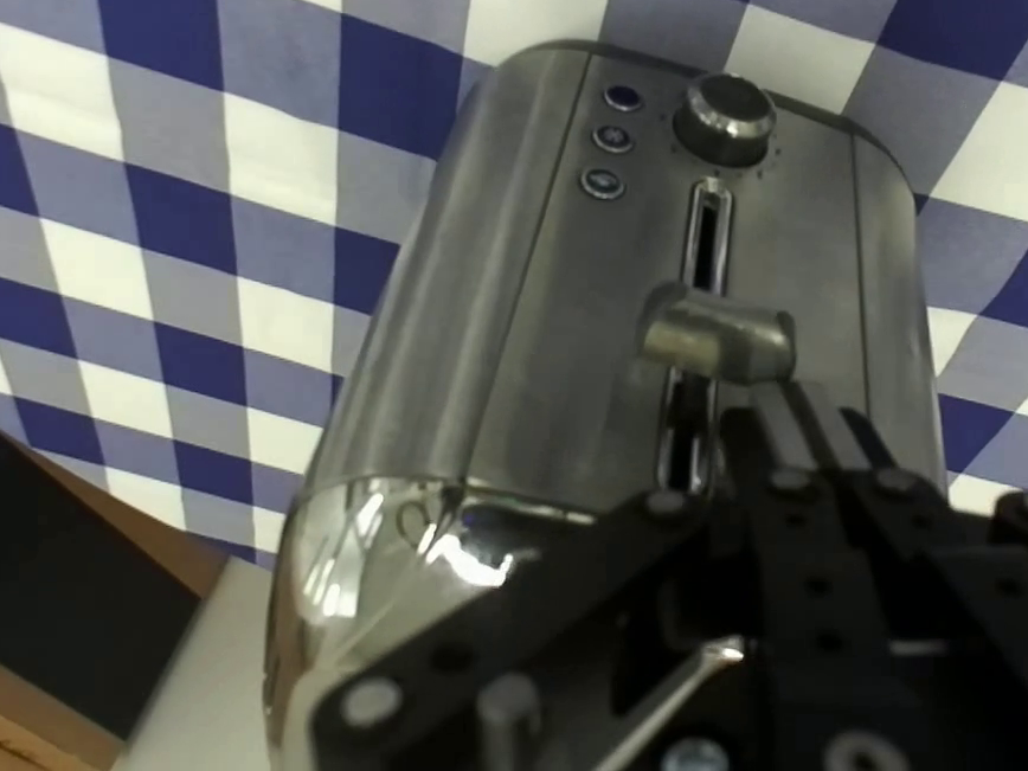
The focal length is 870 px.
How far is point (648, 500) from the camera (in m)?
0.120
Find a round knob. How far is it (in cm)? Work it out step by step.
Location: (726, 119)
Endpoints: (684, 100), (768, 142)
Size in pixels = √((768 - 684)² + (142 - 100)²) = 94 px
Physical size ≈ 2.4 cm
Distance from the camera = focal length × physical size / size in pixels = 870 × 2.4 / 94 = 22.2 cm
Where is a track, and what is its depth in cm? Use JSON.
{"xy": [706, 237], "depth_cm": 20.9}
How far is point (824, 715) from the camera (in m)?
0.076
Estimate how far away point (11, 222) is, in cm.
35.3
